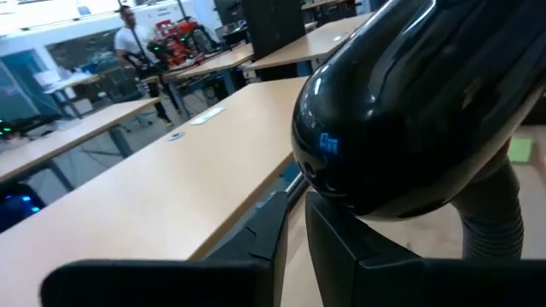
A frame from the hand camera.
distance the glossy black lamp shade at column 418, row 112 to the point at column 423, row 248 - 1.1 feet
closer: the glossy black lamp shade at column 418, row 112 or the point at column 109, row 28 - The glossy black lamp shade at column 418, row 112
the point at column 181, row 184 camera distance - 2.5 feet
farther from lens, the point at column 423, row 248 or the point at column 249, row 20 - The point at column 249, row 20
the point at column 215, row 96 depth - 10.5 feet
